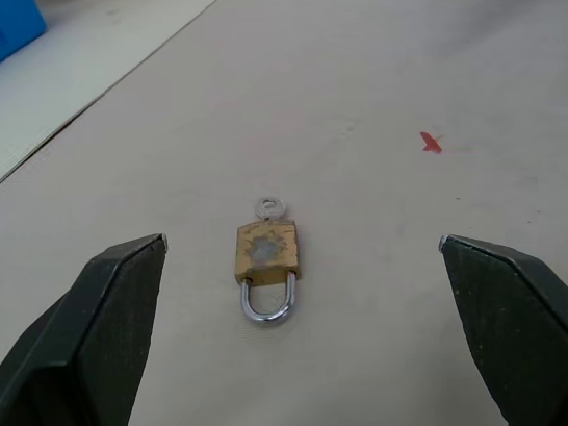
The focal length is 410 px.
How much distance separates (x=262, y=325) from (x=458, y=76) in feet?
0.501

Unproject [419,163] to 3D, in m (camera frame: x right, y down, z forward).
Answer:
(0.054, -0.020, 0.168)

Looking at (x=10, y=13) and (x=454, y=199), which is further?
(x=10, y=13)

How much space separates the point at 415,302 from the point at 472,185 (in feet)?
0.187

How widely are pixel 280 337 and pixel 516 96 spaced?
148mm

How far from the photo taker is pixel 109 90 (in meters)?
0.263

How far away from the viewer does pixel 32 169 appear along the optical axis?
0.723ft

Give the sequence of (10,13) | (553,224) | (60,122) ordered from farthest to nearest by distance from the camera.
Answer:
1. (10,13)
2. (60,122)
3. (553,224)

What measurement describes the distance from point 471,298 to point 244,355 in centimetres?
6.8

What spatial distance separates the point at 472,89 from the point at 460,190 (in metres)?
0.065

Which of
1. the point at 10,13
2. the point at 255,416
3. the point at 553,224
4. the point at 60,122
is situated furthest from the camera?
the point at 10,13

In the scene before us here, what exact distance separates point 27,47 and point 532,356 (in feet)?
1.400

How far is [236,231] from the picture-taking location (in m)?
0.159

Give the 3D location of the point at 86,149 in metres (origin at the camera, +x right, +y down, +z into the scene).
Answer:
(-0.107, -0.035, 0.221)

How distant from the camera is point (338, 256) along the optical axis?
0.143m

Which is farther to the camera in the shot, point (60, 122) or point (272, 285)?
point (60, 122)

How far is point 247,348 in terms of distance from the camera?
125 millimetres

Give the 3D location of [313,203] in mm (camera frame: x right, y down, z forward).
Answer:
(12, -3, 162)

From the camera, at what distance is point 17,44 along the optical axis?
355 millimetres

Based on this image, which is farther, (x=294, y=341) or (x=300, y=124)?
(x=300, y=124)

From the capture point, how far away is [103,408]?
6.3 centimetres

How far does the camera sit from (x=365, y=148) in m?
0.179

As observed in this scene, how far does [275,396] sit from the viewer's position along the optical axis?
11.3 centimetres
